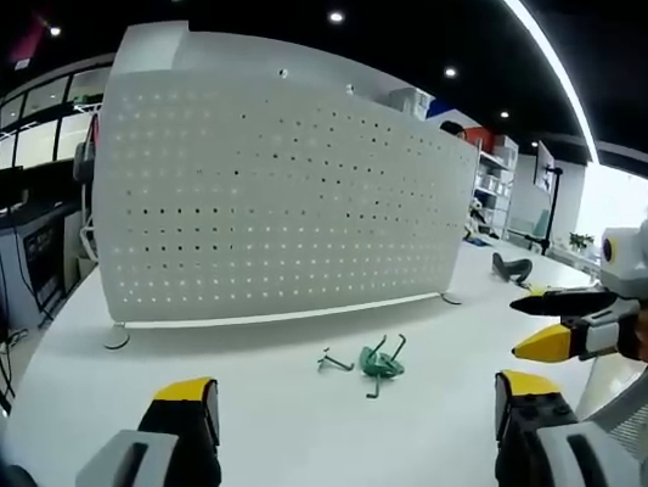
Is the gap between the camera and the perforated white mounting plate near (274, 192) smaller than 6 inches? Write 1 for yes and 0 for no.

0

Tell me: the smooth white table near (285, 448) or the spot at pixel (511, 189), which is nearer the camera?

smooth white table near (285, 448)

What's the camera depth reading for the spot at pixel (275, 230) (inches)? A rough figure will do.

15

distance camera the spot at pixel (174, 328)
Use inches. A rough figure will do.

13

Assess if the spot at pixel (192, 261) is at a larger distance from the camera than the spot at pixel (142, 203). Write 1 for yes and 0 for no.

1

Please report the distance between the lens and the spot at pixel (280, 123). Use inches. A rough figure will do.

13

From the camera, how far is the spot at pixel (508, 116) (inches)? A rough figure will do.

132

